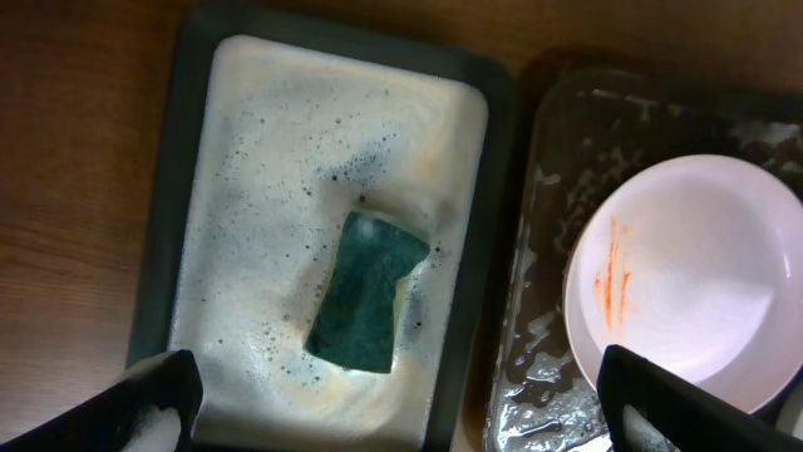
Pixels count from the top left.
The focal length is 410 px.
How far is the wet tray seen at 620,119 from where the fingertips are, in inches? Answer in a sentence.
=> The distance separating the wet tray seen at 620,119 from the fingertips is 10.2 inches.
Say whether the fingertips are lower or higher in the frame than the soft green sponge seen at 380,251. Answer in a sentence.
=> In the frame, the fingertips appear lower than the soft green sponge seen at 380,251.
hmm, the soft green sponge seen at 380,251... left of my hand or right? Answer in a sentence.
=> To center on the soft green sponge seen at 380,251, the arm must translate left.
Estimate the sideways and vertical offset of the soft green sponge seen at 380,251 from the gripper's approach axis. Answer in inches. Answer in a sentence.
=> Aligning the claw with the soft green sponge seen at 380,251 in gripper coordinates takes 0.5 inches to the left and 1.7 inches down.
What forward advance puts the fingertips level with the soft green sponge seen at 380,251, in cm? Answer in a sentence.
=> The along-axis distance from the fingertips to the soft green sponge seen at 380,251 works out to 13.2 centimetres.
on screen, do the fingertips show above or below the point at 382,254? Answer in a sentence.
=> In the picture, the fingertips are below the point at 382,254.
